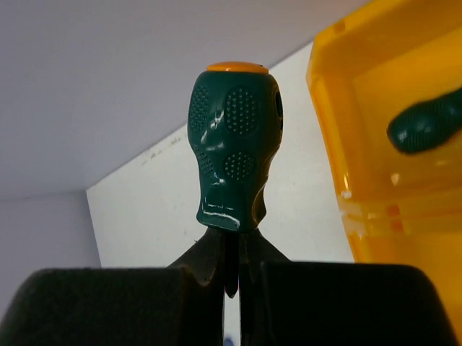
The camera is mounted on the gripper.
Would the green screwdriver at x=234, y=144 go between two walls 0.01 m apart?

Nope

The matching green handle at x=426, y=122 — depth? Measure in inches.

Approximately 7.1 in

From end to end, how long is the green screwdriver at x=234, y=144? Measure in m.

Approximately 0.060 m

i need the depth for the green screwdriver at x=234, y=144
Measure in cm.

Approximately 9.6 cm

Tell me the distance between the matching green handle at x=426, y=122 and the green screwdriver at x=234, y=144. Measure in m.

Approximately 0.151 m

